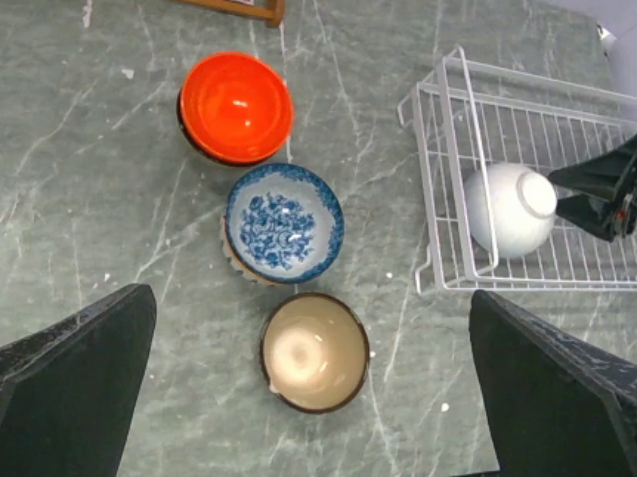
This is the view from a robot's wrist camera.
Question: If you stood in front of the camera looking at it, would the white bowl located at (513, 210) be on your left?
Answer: yes

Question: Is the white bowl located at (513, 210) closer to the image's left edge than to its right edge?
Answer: no

